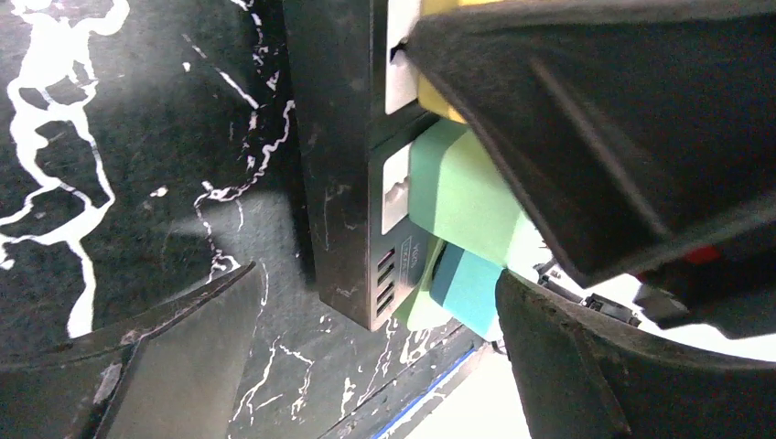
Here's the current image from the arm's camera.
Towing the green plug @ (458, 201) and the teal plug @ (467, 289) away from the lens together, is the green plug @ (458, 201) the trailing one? yes
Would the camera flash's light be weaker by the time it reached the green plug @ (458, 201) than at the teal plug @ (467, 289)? no
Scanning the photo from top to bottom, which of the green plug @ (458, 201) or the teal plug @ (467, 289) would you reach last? the teal plug
